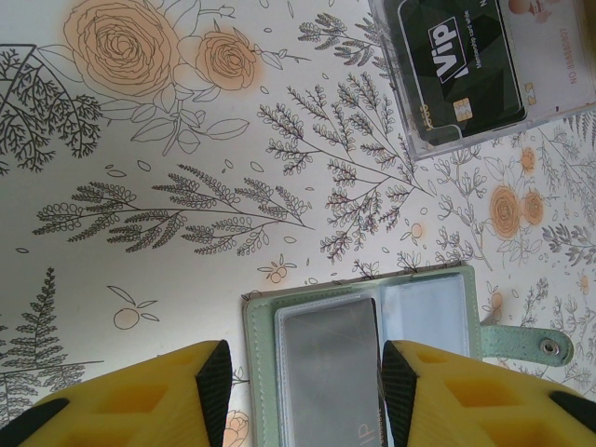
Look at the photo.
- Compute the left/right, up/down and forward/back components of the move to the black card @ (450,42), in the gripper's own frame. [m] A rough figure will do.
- It's 0.08 metres right, 0.08 metres up and 0.16 metres forward.
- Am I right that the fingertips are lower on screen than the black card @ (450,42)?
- Yes.
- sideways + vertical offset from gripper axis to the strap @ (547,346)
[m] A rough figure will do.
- The in-plane displacement from the gripper axis to the strap @ (547,346) amounts to 0.15 metres right and 0.09 metres down.
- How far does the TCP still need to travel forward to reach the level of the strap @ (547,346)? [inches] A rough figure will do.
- 4 inches along the approach axis.
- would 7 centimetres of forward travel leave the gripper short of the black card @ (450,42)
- yes
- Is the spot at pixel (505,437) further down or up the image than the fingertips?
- In the image, the spot at pixel (505,437) appears further down.
